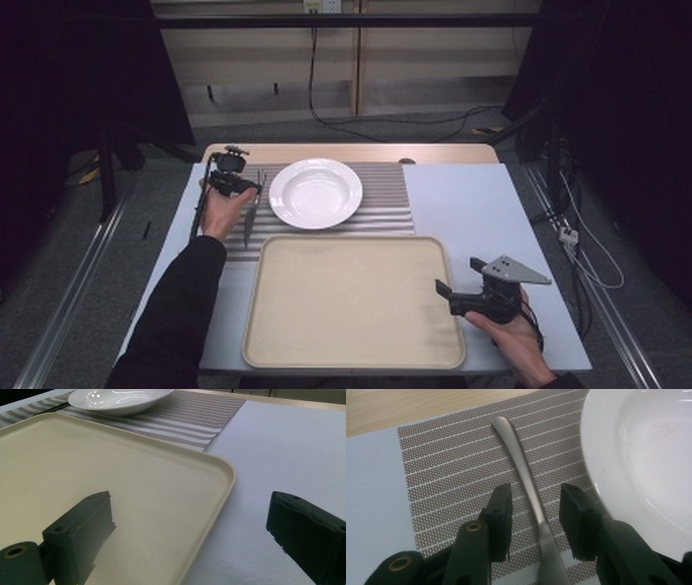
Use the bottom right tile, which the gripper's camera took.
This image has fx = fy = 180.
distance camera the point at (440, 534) Approx. 133 mm.
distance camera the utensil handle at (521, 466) Approx. 151 mm.
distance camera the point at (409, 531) Approx. 133 mm.
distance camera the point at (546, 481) Approx. 148 mm.
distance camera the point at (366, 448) Approx. 154 mm.
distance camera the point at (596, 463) Approx. 118 mm.
